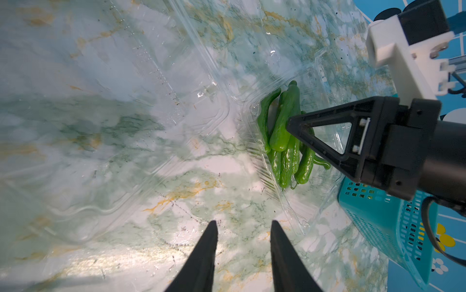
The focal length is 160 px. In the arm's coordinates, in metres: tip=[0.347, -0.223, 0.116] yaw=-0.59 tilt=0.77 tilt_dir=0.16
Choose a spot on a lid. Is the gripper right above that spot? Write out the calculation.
Lid: pixel (176, 89)
Spot straight below the gripper: (187, 189)
Gap right in the image ~ -0.012 m
Gap up in the image ~ 0.101 m
Image right, in the arm's axes = (cos(yaw), sin(yaw)) = (cos(-0.59), sin(-0.59)) = (0.831, -0.556)
Image up, in the arm's axes = (-sin(yaw), cos(yaw)) = (0.556, 0.831)
Move = gap right * image right + gap up * image up = -0.012 * (0.831, -0.556) + 0.101 * (0.556, 0.831) = (0.046, 0.091) m
Target = tip + move = (0.347, -0.223) + (0.046, 0.091) = (0.393, -0.132) m
Length of the move = sqrt(0.046**2 + 0.091**2) = 0.102 m
Lined up (within 0.02 m)? 0.102 >= 0.02, so no
